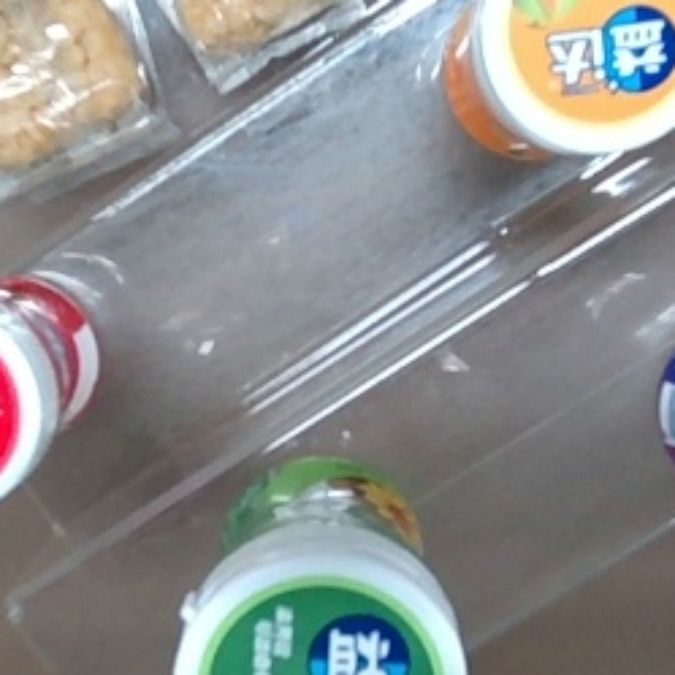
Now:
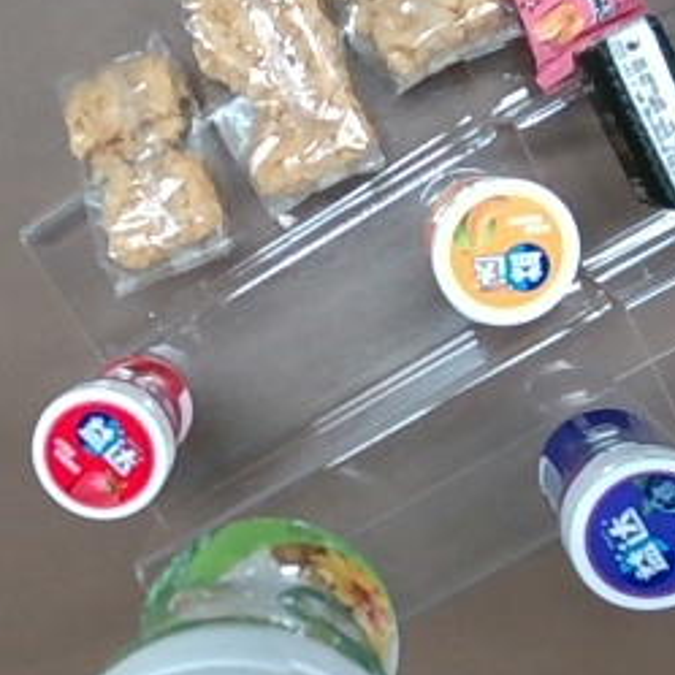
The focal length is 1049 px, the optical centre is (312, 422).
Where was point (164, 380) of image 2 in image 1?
[49, 308]
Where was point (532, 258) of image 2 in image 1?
[649, 33]
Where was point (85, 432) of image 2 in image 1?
out of view
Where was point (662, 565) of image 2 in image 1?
out of view
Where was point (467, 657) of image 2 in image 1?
out of view
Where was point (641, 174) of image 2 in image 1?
out of view
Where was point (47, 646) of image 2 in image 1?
out of view
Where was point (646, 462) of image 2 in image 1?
out of view
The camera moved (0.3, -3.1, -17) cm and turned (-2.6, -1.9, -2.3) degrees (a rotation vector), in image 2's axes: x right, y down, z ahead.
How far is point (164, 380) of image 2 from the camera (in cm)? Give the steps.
In image 1: (49, 308)
Lens distortion: small
With the camera's turn undone = (49, 308) rotated by (2.6, 1.9, 2.3) degrees = (90, 251)
Disparity in y = 251 - 380 = -129 px
Pixels from centre = 251 - 422 = -171 px
Depth = (focal length * move down - pixels from centre * move ahead) / disparity = (1049 * (-3.1) - (-171) * (-17)) / (-129) = (-3251.9 - 2907) / (-129) = -6158.9 / (-129) = 47.7 cm
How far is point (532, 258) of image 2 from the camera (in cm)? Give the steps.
In image 1: (649, 33)
Lens distortion: small
With the camera's turn undone = (649, 33) rotated by (2.6, 1.9, 2.3) degrees = (711, -12)
Disparity in y = -12 - 258 = -270 px
Pixels from centre = -12 - 422 = -434 px
Depth = (focal length * move down - pixels from centre * move ahead) / disparity = (1049 * (-3.1) - (-434) * (-17)) / (-270) = (-3251.9 - 7378) / (-270) = -10629.9 / (-270) = 39.4 cm
